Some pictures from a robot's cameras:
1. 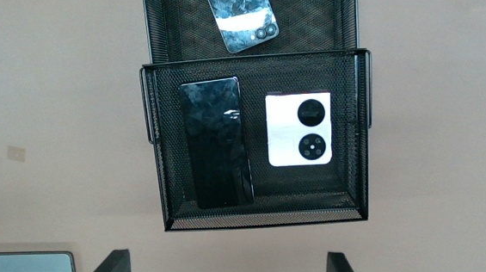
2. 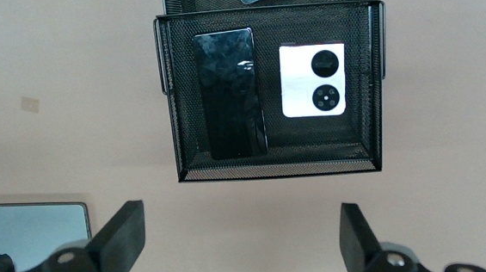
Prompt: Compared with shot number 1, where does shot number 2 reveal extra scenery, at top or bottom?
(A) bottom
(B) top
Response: (A)

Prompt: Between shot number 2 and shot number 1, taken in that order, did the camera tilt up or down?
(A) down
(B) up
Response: (B)

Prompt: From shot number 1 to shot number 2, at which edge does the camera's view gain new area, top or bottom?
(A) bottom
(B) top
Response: (A)

